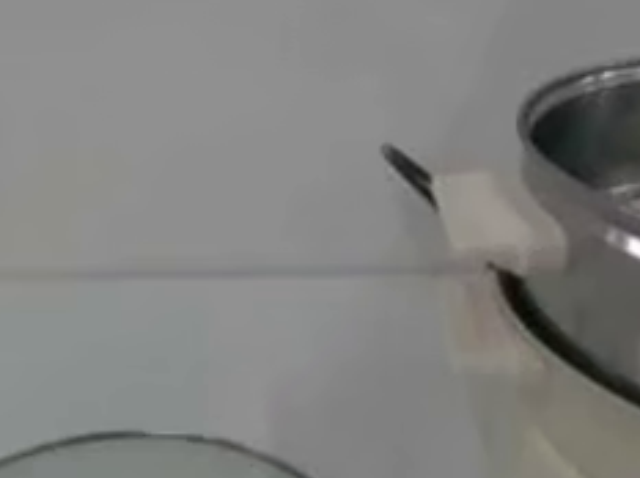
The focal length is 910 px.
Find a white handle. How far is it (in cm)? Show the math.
Location: (506, 232)
Endpoints: (438, 210), (564, 235)
Size in the image = sqrt((564 - 438)**2 + (235 - 210)**2) = 128 px
Actual size ~ 5.8 cm
Distance = focal length * actual size / size in the image = 910 * 5.8 / 128 = 41.2 cm
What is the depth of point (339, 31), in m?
0.66
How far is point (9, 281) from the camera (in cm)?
75.2
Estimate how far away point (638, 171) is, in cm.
50.3
